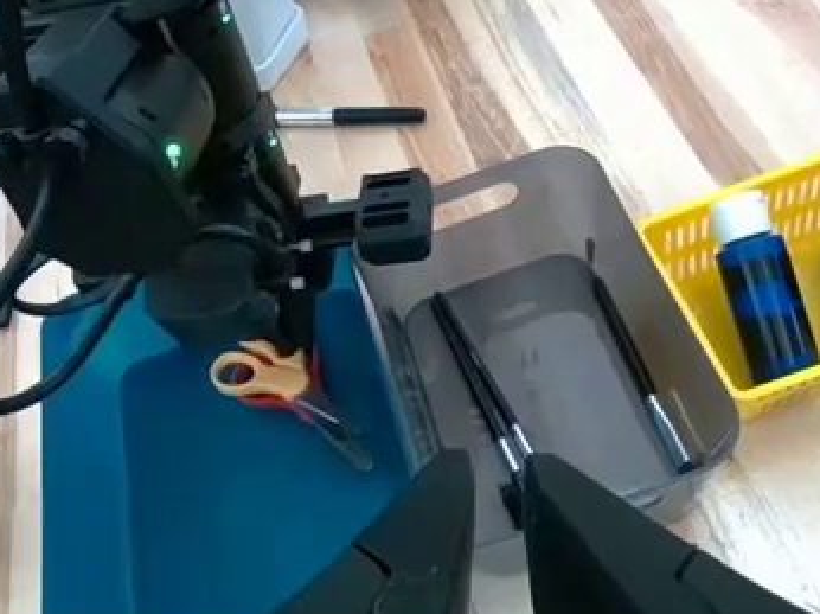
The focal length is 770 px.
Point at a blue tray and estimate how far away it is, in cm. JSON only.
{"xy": [207, 503], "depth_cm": 43.9}
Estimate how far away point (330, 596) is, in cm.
6.5
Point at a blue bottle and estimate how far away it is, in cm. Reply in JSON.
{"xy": [754, 266], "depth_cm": 37.9}
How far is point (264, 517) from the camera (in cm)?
42.8
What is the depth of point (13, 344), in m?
0.532
